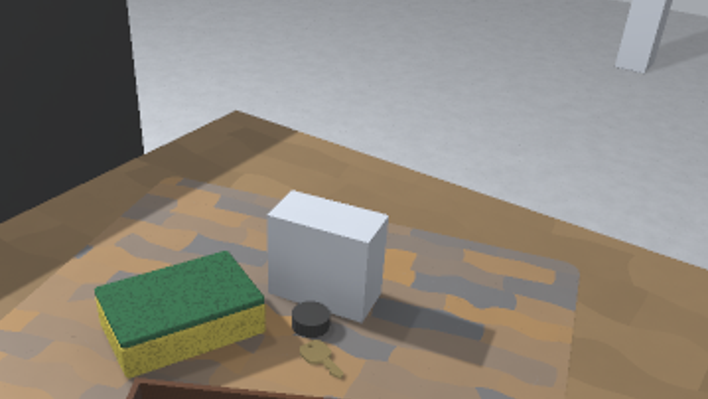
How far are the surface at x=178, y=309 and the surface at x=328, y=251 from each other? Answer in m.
Roughly 0.12 m
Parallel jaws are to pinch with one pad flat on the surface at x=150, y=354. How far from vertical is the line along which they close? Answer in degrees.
Roughly 89°
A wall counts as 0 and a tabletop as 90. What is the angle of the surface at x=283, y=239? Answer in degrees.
Roughly 0°
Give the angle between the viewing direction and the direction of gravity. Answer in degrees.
Roughly 59°
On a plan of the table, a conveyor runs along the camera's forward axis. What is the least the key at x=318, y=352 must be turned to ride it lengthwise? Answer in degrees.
Roughly 40°
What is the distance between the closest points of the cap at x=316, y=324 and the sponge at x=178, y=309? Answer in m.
Roughly 0.02 m
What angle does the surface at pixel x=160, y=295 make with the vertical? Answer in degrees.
Roughly 90°
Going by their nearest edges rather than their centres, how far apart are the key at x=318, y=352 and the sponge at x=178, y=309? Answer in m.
Roughly 0.03 m
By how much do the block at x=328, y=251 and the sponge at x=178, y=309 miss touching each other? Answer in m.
Roughly 0.02 m
